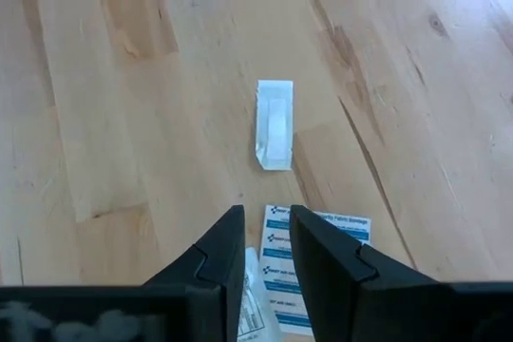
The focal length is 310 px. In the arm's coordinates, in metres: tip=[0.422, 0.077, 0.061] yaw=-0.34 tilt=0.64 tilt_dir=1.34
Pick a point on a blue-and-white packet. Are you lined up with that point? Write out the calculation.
Blue-and-white packet: at (280, 270)
Going straight down, the gripper lands at: (273, 236)
Gap right in the picture ~ 0.003 m
Gap up in the picture ~ -0.018 m
Picture right, in the arm's axes = (cos(yaw), sin(yaw)) = (cos(-0.34), sin(-0.34)) = (0.943, -0.333)
Picture up, in the arm's axes = (-sin(yaw), cos(yaw)) = (0.333, 0.943)
Move = gap right * picture right + gap up * picture up = 0.003 * (0.943, -0.333) + (-0.018) * (0.333, 0.943) = (-0.003, -0.018) m
New position = tip + move = (0.422, 0.077) + (-0.003, -0.018) = (0.419, 0.059) m
Length of the move = sqrt((-0.003)**2 + (-0.018)**2) = 0.018 m
Lined up (within 0.02 m)? 0.018 < 0.02, so yes
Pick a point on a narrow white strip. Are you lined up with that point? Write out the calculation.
Narrow white strip: at (274, 123)
Going straight down, the gripper lands at: (273, 236)
Gap right in the picture ~ 0.002 m
Gap up in the picture ~ 0.066 m
Picture right, in the arm's axes = (cos(yaw), sin(yaw)) = (cos(-0.34), sin(-0.34)) = (0.943, -0.333)
Picture up, in the arm's axes = (-sin(yaw), cos(yaw)) = (0.333, 0.943)
Move = gap right * picture right + gap up * picture up = 0.002 * (0.943, -0.333) + 0.066 * (0.333, 0.943) = (0.024, 0.062) m
New position = tip + move = (0.422, 0.077) + (0.024, 0.062) = (0.446, 0.139) m
Length of the move = sqrt(0.024**2 + 0.062**2) = 0.066 m
Lined up (within 0.02 m)? 0.066 >= 0.02, so no
